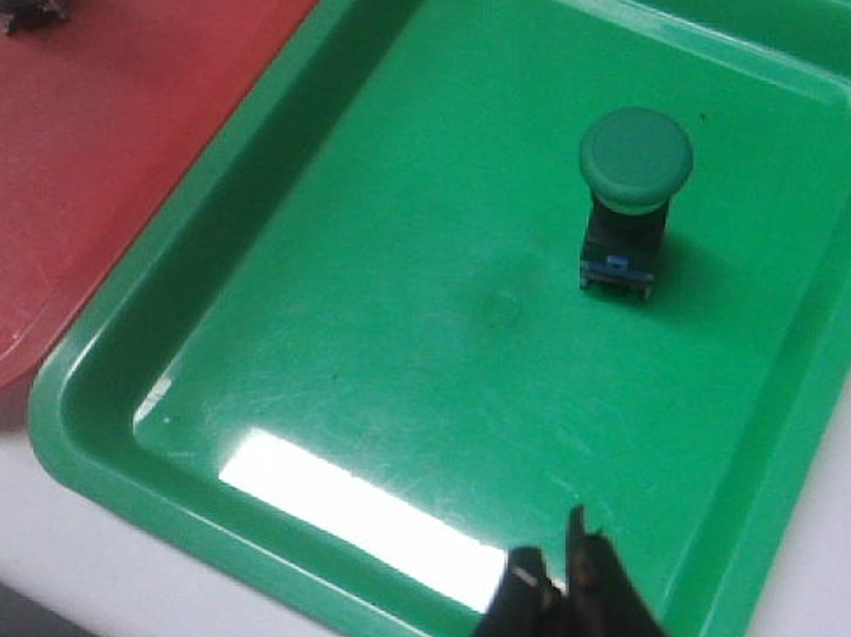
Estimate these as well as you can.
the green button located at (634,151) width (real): 38 millimeters
